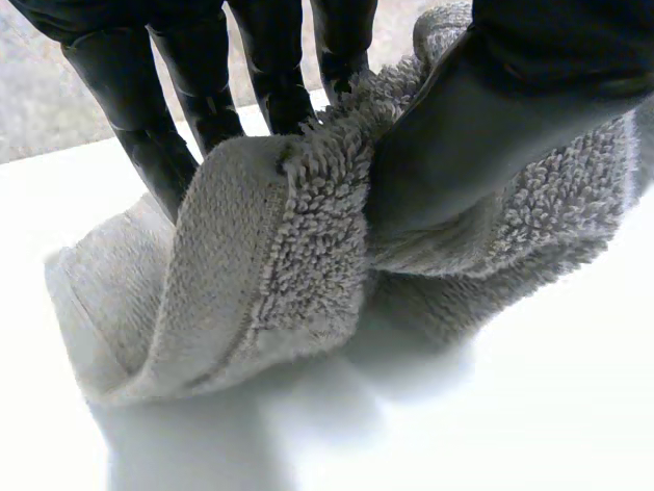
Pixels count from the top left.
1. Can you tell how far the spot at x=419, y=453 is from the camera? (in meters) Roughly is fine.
0.28 meters
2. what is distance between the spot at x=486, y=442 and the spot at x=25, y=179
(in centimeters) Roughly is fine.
59 centimeters
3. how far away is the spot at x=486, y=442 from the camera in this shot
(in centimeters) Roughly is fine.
29 centimeters
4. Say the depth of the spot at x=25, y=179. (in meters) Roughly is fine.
0.52 meters
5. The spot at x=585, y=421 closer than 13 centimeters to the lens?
no
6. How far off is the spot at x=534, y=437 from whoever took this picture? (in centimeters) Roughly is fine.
29 centimeters
